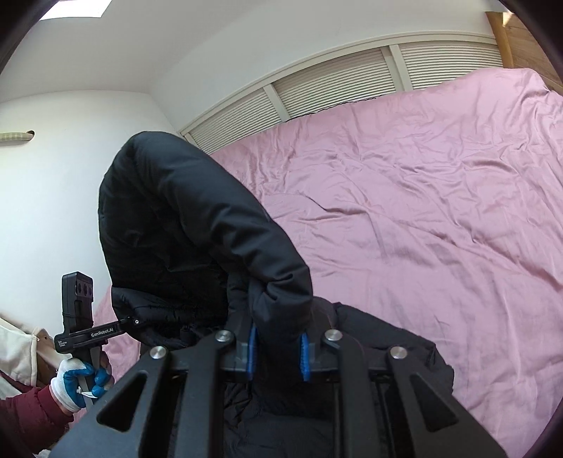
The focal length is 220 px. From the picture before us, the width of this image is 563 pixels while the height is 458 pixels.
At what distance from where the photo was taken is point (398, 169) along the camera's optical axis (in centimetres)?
43.0

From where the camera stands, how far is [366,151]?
1.733ft

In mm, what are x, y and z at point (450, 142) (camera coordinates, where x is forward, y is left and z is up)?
(377, -425, 235)

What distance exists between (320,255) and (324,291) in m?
0.07

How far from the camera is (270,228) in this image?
9.1cm

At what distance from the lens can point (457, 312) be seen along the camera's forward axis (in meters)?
0.20

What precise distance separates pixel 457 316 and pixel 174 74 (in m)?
1.61

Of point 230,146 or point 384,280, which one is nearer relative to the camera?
point 384,280

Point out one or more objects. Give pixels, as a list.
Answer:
- white wall (53, 197)
- maroon sleeve (32, 416)

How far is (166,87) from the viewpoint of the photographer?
103.0cm

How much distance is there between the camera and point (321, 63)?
83.1 centimetres

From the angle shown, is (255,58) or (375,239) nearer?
(375,239)

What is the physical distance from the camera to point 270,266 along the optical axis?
85 millimetres

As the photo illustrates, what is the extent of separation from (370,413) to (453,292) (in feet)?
0.90

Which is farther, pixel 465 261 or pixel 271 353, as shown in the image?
pixel 465 261

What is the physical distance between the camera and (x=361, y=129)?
1.972 ft

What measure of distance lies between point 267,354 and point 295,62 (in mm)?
1200

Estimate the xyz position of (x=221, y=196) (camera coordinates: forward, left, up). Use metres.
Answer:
(0.092, 0.026, 0.018)
